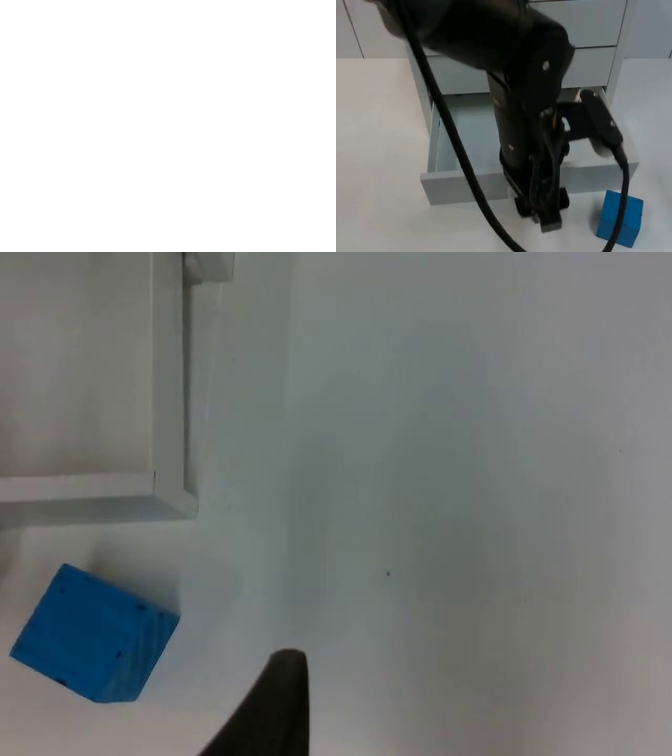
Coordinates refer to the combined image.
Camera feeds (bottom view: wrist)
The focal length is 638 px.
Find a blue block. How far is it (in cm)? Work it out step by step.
Position in the image: (92, 636)
Edges: (37, 605), (152, 667)
Span in pixels = sqrt((152 - 37)**2 + (667 - 605)**2) = 131 px
Physical span ~ 6.5 cm
Distance from the camera = focal length * physical span / span in pixels = 638 * 6.5 / 131 = 31.7 cm
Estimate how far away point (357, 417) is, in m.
0.375
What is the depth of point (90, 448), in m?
0.380
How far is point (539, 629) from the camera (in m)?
0.337
